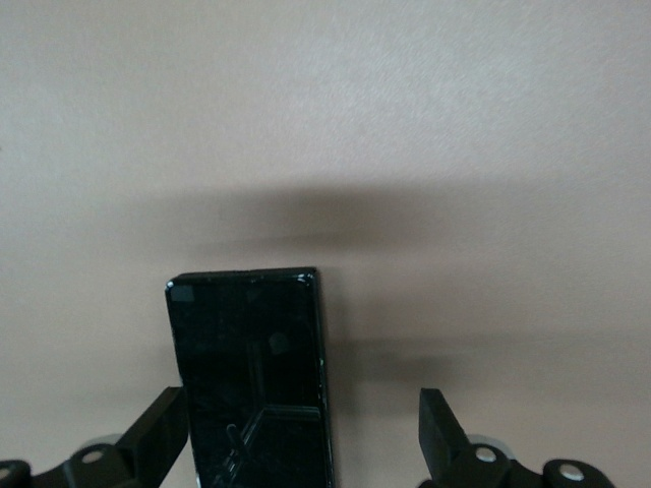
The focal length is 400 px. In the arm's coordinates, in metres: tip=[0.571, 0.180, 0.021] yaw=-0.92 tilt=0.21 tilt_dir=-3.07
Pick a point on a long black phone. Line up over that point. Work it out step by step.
Long black phone: at (253, 381)
Going straight down, the gripper lands at: (310, 374)
Offset right in the picture ≈ -0.026 m
Offset up in the picture ≈ -0.005 m
Picture right, in the arm's axes = (cos(yaw), sin(yaw)) = (cos(-0.92), sin(-0.92)) = (0.606, -0.796)
Picture up, in the arm's axes = (-sin(yaw), cos(yaw)) = (0.796, 0.606)
Move = offset right × picture right + offset up × picture up = -0.026 × (0.606, -0.796) + (-0.005) × (0.796, 0.606) = (-0.020, 0.018) m
Target = tip + move = (0.571, 0.180) + (-0.020, 0.018) = (0.551, 0.198) m
Length of the move = √((-0.020)² + 0.018²) = 0.027 m
Lined up before moving (within 0.02 m)? 0.027 ≥ 0.02, so no
